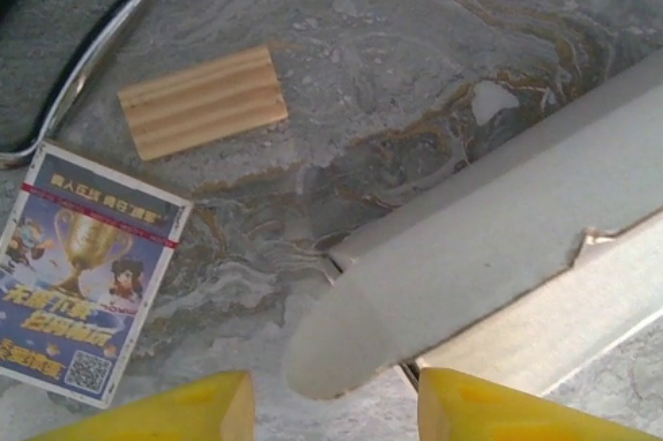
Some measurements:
Question: If this photo were flipped upside down, would the ribbed wooden block at <201, 101> appear above the small printed card at <77, 274>?
(A) no
(B) yes
Answer: (A) no

Question: Which side of the ribbed wooden block at <201, 101>, left or right from the camera's view, is farther from the small printed card at <77, 274> for a hand to reach in?
(A) left
(B) right
Answer: (B) right

Question: Hauling the ribbed wooden block at <201, 101> over to the small printed card at <77, 274>, which side of the ribbed wooden block at <201, 101> is the trailing side, left or right?
(A) left
(B) right
Answer: (B) right

